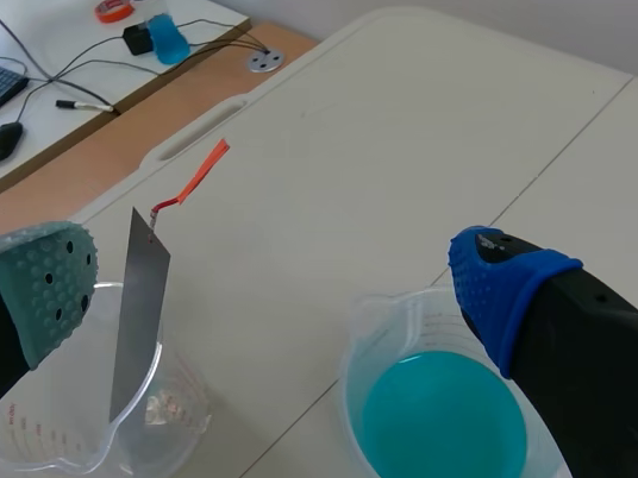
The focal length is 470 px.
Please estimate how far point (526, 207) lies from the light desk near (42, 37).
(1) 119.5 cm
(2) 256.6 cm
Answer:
(1) 119.5 cm
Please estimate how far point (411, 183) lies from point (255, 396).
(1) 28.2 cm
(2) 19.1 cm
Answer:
(2) 19.1 cm
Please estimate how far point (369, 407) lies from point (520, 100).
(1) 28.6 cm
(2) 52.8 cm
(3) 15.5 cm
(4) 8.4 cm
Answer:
(1) 28.6 cm
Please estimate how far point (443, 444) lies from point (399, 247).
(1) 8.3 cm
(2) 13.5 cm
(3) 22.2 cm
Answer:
(2) 13.5 cm
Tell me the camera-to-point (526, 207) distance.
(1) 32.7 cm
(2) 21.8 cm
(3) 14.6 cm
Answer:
(1) 32.7 cm
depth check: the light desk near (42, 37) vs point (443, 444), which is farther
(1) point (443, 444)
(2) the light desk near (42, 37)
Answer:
(2) the light desk near (42, 37)
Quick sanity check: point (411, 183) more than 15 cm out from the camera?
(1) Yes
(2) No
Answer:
(1) Yes
